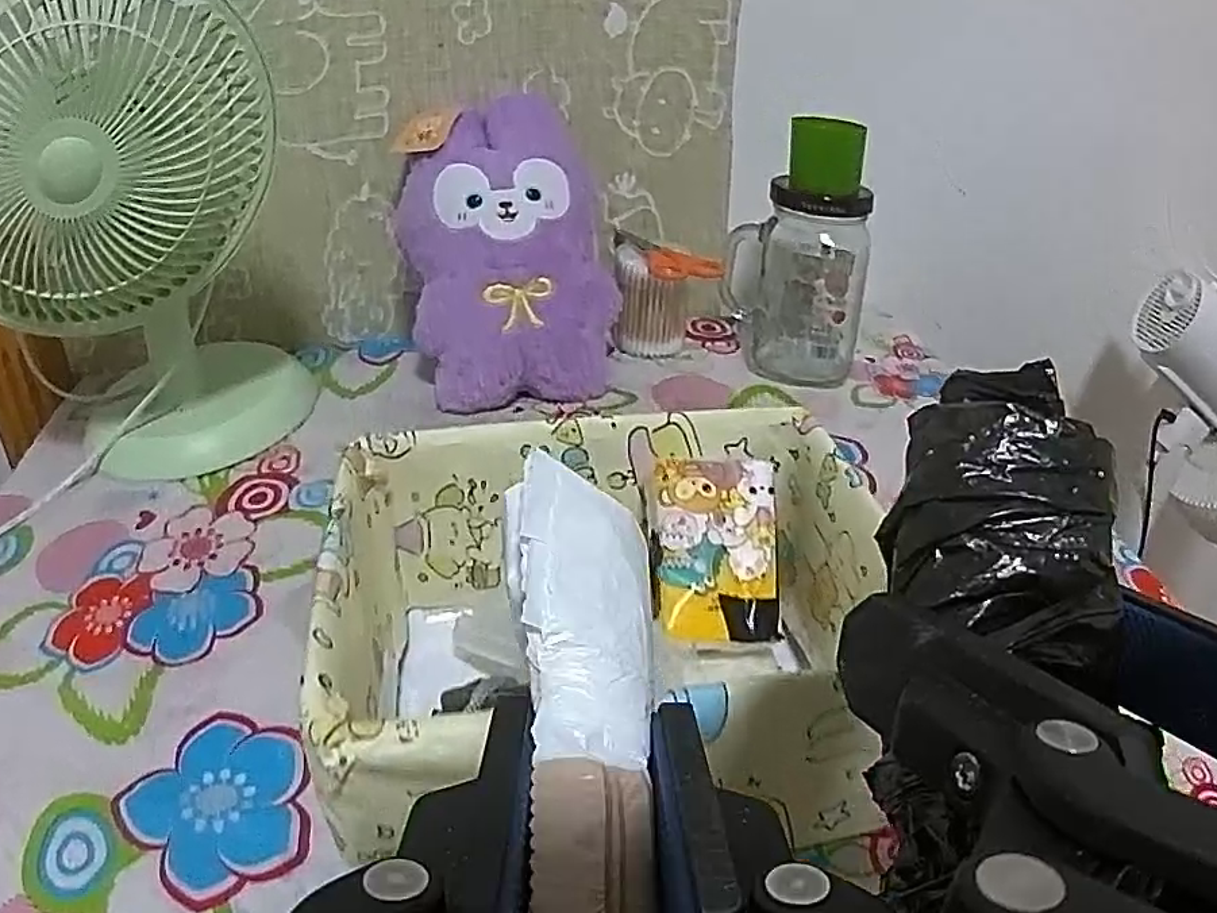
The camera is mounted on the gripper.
If the gripper ignored the item closer to the image's bottom edge, which of the green fan or the colourful packet at pixel column 712, row 509 would it pick?

the green fan

If the image were rotated 90 degrees clockwise, would the green fan be above or below the purple plush?

above

A robot computes the horizontal offset from the colourful packet at pixel column 712, row 509 to the purple plush in image pixels, with x increasing rightward. Is that offset negative or positive?

negative

Scanning this image left to right, as in English, would you reach the green fan after or before the centre?

before

With a depth crop keeping only points farther than some threshold, which of the purple plush or the colourful packet at pixel column 712, row 509 could be kept while the other is removed?

the purple plush

If this image were displayed normally, would the part of the pale yellow cartoon-print fabric box at pixel column 412, row 534 show up on the left or right half?

left

